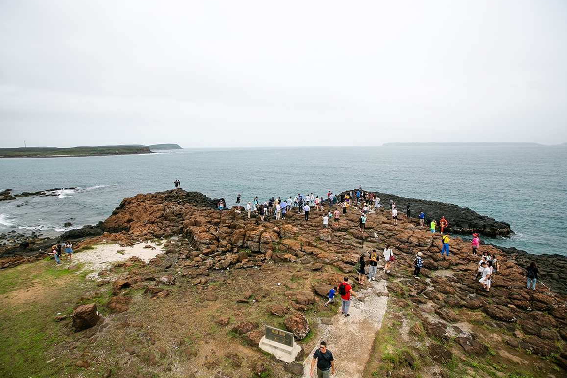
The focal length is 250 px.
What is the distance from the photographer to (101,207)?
152 feet

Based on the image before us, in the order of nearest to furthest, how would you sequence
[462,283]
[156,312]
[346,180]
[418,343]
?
1. [418,343]
2. [156,312]
3. [462,283]
4. [346,180]

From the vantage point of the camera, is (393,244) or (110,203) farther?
(110,203)

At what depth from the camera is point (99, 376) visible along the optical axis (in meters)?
9.78

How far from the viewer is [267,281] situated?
16128mm

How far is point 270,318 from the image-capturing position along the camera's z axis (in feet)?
41.2

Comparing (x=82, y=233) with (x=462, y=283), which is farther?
(x=82, y=233)

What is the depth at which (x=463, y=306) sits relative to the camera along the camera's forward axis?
45.1 ft

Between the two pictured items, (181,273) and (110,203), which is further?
(110,203)

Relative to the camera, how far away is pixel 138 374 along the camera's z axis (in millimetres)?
9818

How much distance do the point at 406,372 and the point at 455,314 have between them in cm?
546

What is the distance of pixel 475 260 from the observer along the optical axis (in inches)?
744

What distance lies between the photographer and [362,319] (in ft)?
40.4

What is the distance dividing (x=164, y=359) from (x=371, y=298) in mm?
10512

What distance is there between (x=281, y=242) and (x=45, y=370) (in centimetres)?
1414

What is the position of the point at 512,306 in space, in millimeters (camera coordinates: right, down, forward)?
(12398, 6377, 13516)

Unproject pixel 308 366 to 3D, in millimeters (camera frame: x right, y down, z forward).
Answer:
(961, 6932, 9831)

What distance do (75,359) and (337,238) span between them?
59.6ft

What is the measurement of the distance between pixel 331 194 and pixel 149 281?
85.0 feet

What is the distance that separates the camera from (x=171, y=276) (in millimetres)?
17374

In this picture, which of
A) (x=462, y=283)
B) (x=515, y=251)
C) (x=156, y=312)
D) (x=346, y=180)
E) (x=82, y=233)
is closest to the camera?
(x=156, y=312)

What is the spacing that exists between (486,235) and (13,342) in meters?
42.9

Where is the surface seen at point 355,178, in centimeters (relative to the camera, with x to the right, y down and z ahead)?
(2201, -296, 7726)
